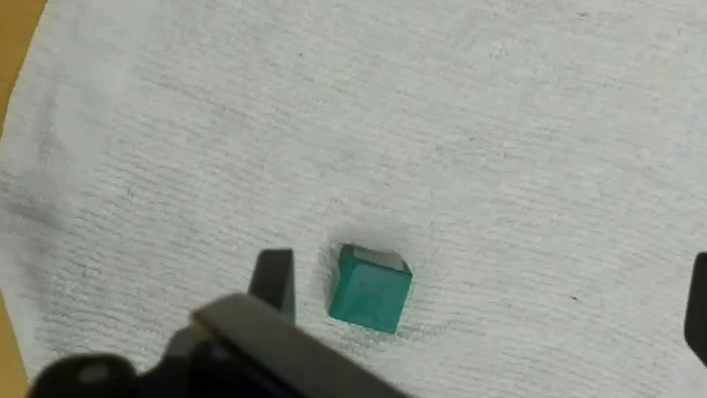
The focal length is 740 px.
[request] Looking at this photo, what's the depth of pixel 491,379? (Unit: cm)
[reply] 40.8
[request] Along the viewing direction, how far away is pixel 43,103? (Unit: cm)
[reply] 35.4
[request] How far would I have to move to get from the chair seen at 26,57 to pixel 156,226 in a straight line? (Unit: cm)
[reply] Chair not found
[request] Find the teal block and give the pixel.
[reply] 369,292
